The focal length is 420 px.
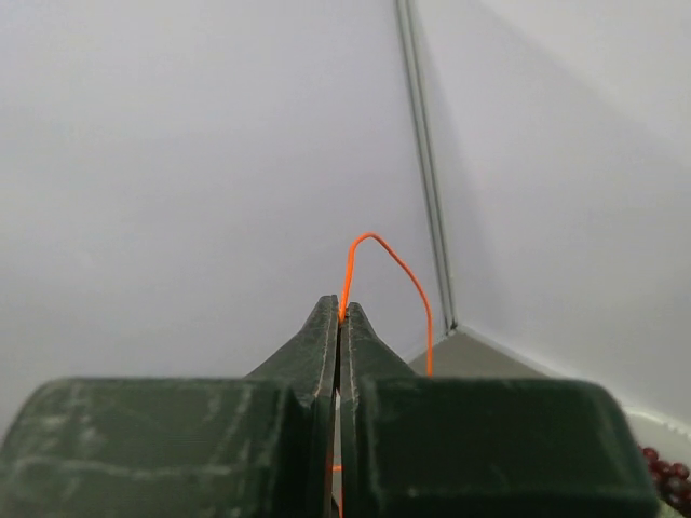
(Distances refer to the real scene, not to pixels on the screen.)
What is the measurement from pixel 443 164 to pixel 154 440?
3.321 ft

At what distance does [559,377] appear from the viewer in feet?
3.005

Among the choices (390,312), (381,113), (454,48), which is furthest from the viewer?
(390,312)

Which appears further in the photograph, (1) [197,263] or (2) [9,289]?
(1) [197,263]

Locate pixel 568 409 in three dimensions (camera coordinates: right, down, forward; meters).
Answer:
(0.018, 0.012, 0.033)

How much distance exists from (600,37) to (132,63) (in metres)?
0.712

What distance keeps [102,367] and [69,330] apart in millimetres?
90

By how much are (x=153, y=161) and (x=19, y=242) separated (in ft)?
0.776

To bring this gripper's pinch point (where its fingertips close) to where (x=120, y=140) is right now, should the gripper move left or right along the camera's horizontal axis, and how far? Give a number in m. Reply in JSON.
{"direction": "left", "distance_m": 0.367}

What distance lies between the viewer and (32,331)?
68.8cm

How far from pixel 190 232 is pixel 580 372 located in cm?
84.2

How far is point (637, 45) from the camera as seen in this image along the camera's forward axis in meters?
0.575

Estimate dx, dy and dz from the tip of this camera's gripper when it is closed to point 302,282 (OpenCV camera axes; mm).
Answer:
(-94, 34, 779)

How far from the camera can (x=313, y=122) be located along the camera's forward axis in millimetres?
849

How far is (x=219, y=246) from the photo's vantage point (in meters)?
0.814

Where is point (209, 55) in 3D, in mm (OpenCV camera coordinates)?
(-235, -348, 720)

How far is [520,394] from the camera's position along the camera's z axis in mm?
34

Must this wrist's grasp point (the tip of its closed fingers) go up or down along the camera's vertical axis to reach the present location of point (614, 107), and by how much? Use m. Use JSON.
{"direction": "up", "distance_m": 0.245}

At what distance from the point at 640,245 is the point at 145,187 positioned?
82.8 cm

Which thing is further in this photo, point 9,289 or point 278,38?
point 278,38

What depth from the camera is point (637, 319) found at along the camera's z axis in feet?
2.403

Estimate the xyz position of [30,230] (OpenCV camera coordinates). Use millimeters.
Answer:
(-493, -44, 652)

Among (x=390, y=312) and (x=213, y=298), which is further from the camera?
(x=390, y=312)

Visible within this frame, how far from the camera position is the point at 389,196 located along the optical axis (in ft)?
3.250

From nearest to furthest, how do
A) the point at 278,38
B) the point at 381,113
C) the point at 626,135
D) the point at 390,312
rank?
the point at 626,135 → the point at 278,38 → the point at 381,113 → the point at 390,312

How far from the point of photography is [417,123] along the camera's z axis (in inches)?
38.42

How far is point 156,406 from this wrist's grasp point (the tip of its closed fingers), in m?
0.117
